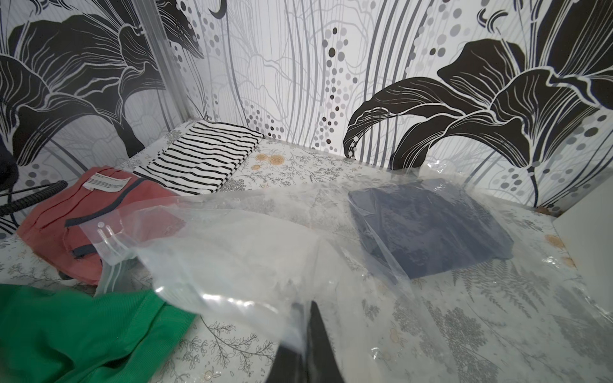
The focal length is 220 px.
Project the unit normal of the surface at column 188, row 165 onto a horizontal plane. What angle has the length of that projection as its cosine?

Approximately 90 deg

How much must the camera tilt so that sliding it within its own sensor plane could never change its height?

Approximately 45 deg

